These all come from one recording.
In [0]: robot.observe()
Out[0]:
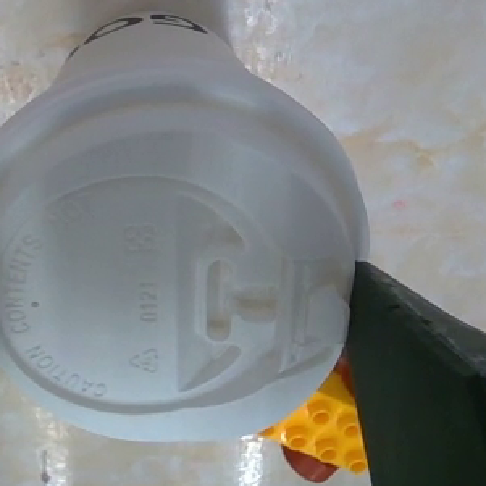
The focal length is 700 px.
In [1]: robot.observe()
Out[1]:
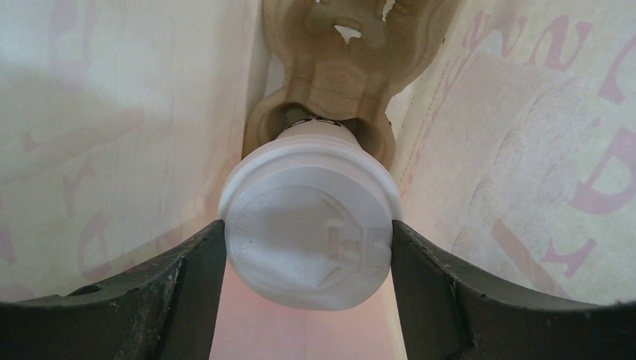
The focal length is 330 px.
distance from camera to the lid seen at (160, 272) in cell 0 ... 5.3 inches.
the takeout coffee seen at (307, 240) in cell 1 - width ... 3.0 inches.
